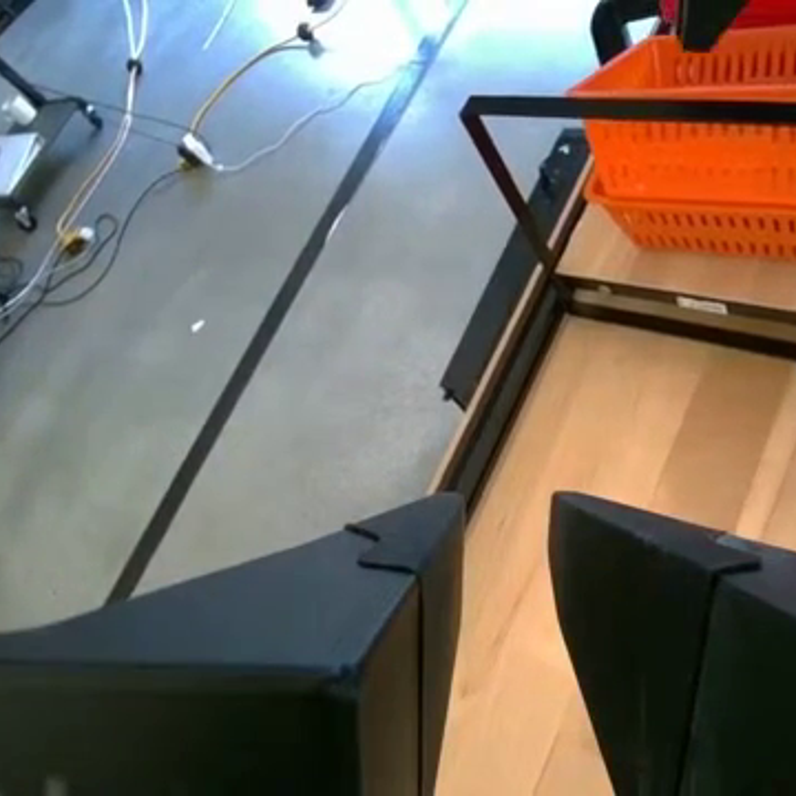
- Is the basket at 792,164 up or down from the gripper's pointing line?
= up
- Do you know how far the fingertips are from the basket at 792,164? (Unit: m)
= 0.328
